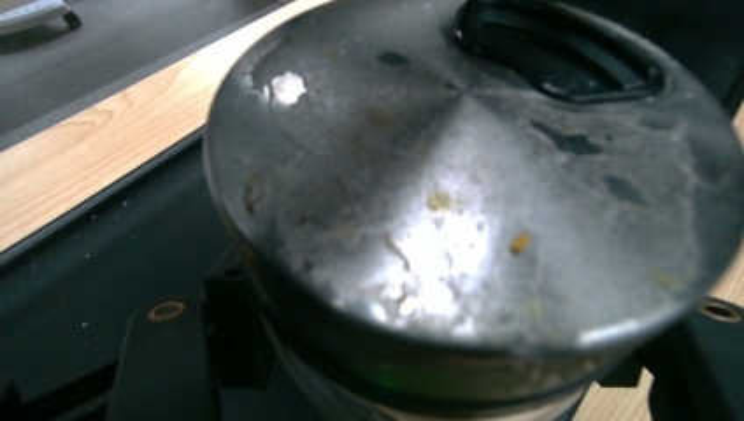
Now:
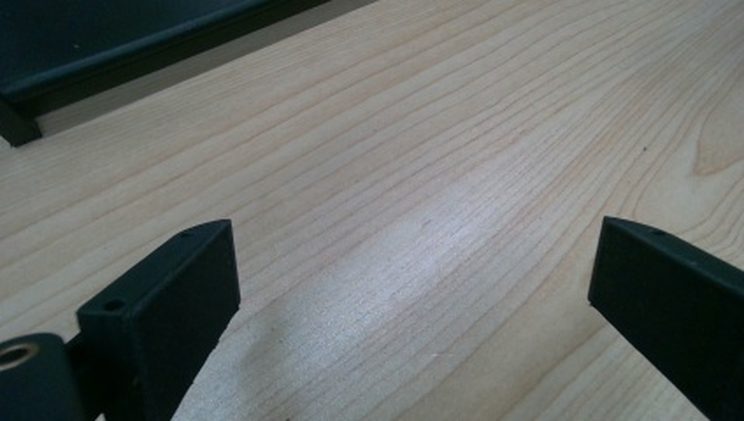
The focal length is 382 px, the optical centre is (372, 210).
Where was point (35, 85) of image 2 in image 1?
out of view
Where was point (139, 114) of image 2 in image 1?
out of view
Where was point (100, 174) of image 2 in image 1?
out of view
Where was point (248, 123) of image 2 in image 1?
out of view
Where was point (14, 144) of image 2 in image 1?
out of view
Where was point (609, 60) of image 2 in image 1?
out of view
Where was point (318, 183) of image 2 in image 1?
out of view
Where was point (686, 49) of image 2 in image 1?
out of view
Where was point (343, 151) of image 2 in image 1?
out of view
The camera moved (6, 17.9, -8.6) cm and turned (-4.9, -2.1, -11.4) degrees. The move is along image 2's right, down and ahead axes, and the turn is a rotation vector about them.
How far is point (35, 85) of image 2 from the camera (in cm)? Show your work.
In image 1: out of view, so can't triangulate
Depth by eye ≈ 15.0 cm
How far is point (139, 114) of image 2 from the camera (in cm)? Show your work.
In image 1: out of view, so can't triangulate
Depth by eye ≈ 15.9 cm
